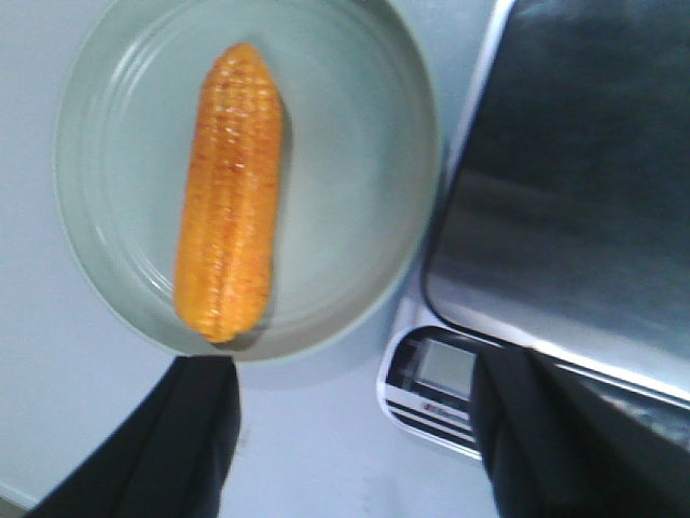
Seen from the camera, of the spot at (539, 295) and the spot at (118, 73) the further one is the spot at (118, 73).
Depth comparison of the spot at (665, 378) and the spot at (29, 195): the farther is the spot at (29, 195).
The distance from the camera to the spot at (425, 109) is 8.8 inches.
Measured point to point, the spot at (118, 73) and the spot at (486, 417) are 9.8 inches apart.
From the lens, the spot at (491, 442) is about 4.2 inches away.
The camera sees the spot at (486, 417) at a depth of 4.2 inches.
